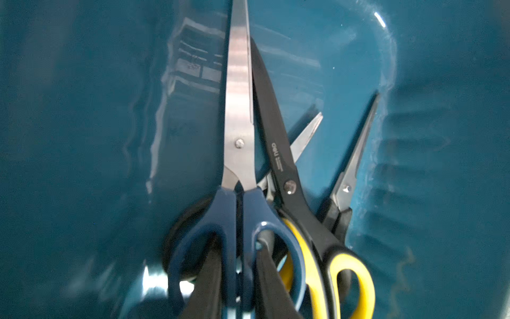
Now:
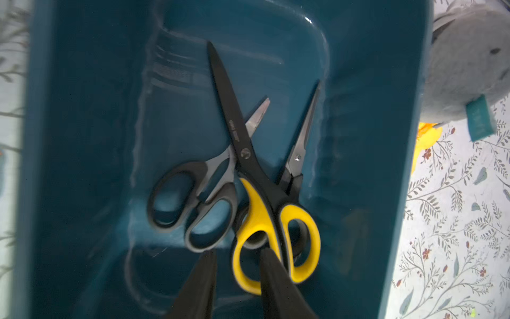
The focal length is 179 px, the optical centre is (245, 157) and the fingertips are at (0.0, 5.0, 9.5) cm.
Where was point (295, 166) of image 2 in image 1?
[343, 198]
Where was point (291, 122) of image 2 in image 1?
[341, 140]
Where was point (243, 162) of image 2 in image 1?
[286, 197]
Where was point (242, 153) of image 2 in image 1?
[285, 186]
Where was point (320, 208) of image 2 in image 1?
[370, 249]
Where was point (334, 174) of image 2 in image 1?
[389, 209]
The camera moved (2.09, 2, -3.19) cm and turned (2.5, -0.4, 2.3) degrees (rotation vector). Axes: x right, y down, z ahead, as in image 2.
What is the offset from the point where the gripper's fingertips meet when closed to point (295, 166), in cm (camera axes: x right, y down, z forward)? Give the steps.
Match in image 1: (343, 198)
Lens distortion: small
Without the rotation = (343, 198) rotated by (-2.5, 0.4, -2.3) degrees = (347, 202)
Parallax in x = 347 - 295 = 52 px
Pixels from centre = 347 - 245 = 102 px
Depth = (focal length · move right - pixels from centre · move ahead) / parallax = (179 · 2.09 - 102 · (-3.19)) / 52 = (374.11 - (-325.38)) / 52 = 699.49 / 52 = 13.5 cm
Right of the camera = (x - centre x) · depth / focal length = (295 - 245) · 13.5 / 179 = 3.8 cm
Down from the camera = (y - centre y) · depth / focal length = (166 - 157) · 13.5 / 179 = 0.7 cm
Offset = (right, down, depth) - fingertips = (3.8, 0.7, 13.5) - (0.0, 5.0, 9.5) = (3.8, -4.3, 4.0) cm
Between the fingers? no
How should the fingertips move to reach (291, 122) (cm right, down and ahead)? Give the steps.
Match in image 1: (341, 140)
Lens distortion: small
Without the rotation = (341, 140) rotated by (-2.5, 0.4, -2.3) degrees = (342, 144)
Parallax in x = 342 - 291 = 51 px
Pixels from centre = 342 - 245 = 97 px
Depth = (focal length · move right - pixels from centre · move ahead) / parallax = (179 · 2.09 - 97 · (-3.19)) / 51 = (374.11 - (-309.43)) / 51 = 683.54 / 51 = 13.4 cm
Right of the camera = (x - centre x) · depth / focal length = (291 - 245) · 13.4 / 179 = 3.4 cm
Down from the camera = (y - centre y) · depth / focal length = (122 - 157) · 13.4 / 179 = -2.6 cm
Offset = (right, down, depth) - fingertips = (3.4, -2.6, 13.4) - (0.0, 5.0, 9.5) = (3.4, -7.6, 3.9) cm
Between the fingers? no
